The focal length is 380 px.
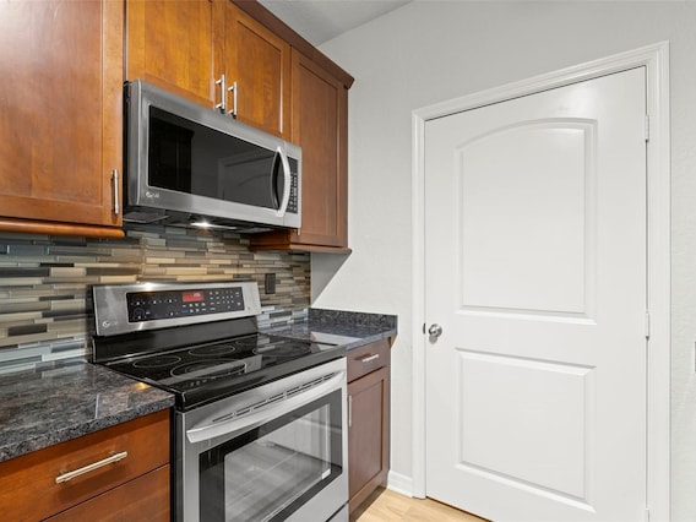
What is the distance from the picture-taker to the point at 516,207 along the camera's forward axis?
5.85 feet

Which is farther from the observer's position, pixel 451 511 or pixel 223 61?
pixel 451 511

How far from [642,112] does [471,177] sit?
0.70m

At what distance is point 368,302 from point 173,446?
138 centimetres

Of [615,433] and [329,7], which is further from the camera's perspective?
[329,7]

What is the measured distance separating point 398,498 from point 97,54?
2335 millimetres

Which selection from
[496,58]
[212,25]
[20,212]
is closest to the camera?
[20,212]

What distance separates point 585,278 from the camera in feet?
5.33

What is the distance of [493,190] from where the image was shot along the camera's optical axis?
1847 mm

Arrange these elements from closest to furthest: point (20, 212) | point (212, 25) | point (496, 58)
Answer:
point (20, 212) → point (212, 25) → point (496, 58)

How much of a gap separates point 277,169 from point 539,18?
1373mm

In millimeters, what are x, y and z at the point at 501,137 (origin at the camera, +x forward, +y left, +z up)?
(1822, -735, 588)

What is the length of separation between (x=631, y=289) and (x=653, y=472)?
71 cm

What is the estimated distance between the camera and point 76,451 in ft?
2.85

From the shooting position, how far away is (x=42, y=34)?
108 centimetres

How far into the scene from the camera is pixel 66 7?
112cm

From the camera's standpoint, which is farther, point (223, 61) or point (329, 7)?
point (329, 7)

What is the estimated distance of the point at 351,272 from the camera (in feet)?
7.68

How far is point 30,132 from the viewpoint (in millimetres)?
1052

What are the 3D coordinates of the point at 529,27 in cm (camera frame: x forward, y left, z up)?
(176, -84, 107)

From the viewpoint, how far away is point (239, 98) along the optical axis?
163 cm

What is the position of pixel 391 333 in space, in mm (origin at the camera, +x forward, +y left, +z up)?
(2111, -241, -402)

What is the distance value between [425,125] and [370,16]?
2.46 ft
